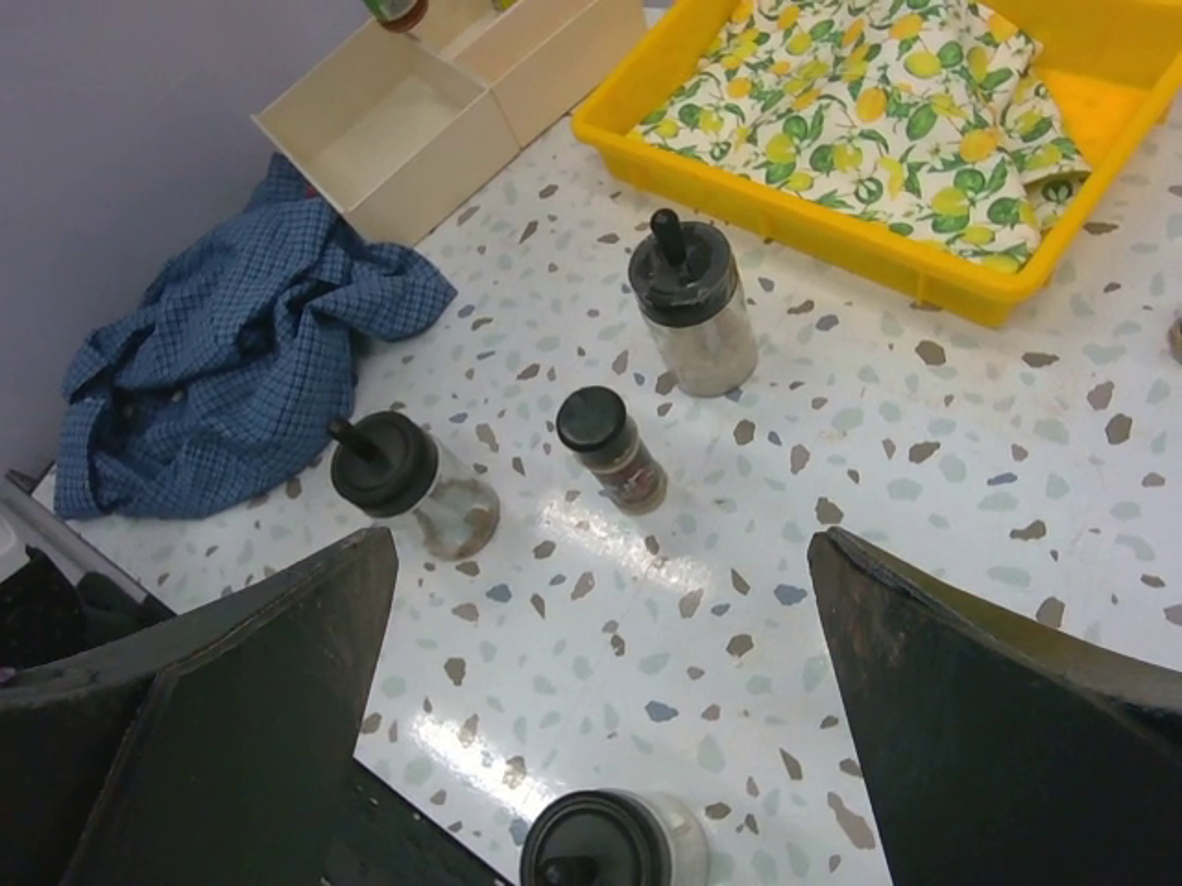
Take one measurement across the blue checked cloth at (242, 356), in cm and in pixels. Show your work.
Physical span ≈ 35.0 cm
Edge pixels: (76, 518), (363, 240)
Span in the image = √((363 − 76)² + (518 − 240)²) = 400 px
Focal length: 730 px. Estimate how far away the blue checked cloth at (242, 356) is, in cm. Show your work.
Depth = focal length × physical span ÷ span in the image = 730 × 35.0 ÷ 400 = 63.9 cm
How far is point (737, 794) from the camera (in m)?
0.395
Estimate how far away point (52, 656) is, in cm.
47.0
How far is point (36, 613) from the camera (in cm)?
45.8
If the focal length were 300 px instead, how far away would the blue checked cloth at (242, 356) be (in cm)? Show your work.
Depth = focal length × physical span ÷ span in the image = 300 × 35.0 ÷ 400 = 26.2 cm
